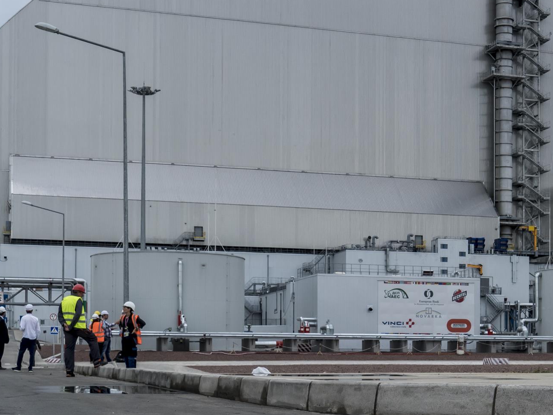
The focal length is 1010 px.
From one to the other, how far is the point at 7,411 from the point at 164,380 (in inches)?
248

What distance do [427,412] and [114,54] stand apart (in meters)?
46.4

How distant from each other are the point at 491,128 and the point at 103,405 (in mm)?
46021

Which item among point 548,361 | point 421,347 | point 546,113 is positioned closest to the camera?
point 548,361

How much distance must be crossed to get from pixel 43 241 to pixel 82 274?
237 centimetres

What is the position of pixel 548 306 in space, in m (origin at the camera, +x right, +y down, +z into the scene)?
(12.86, 4.61, 46.56)

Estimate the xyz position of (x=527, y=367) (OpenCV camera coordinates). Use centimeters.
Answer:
(567, 359, 2220)

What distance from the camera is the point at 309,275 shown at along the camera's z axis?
145ft

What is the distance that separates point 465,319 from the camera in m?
42.9

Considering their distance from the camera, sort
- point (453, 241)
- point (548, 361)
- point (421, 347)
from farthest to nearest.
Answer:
point (453, 241), point (421, 347), point (548, 361)

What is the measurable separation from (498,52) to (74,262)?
82.5 ft

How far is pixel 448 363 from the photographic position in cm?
2399

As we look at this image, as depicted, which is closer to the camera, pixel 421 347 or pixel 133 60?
pixel 421 347

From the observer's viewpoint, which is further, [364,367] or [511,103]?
[511,103]

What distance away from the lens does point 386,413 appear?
10.6 m

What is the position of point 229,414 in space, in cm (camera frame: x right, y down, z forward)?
(-52, 232, 1131)

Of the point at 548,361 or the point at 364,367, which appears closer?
the point at 364,367

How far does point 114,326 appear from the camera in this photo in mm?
32470

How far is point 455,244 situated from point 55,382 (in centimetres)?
3055

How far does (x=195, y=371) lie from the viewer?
17403 millimetres

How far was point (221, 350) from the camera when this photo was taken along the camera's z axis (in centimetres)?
3470

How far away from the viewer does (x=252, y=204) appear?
51648 mm

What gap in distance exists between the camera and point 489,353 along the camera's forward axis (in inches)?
1497
